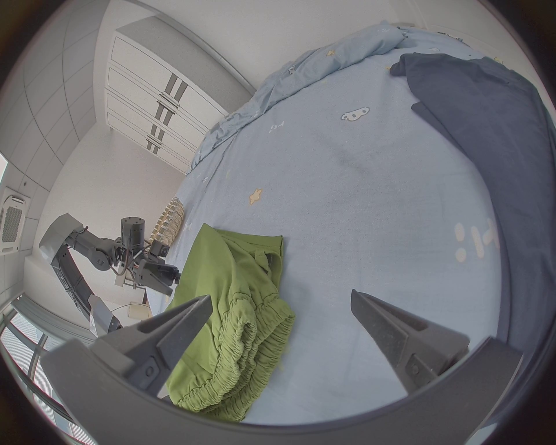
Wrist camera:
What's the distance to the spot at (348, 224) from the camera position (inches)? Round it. 6
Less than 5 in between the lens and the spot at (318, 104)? no
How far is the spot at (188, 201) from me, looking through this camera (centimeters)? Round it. 63
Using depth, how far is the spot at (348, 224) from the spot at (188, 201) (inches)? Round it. 27
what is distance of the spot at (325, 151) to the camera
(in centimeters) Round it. 21
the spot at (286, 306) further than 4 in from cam yes
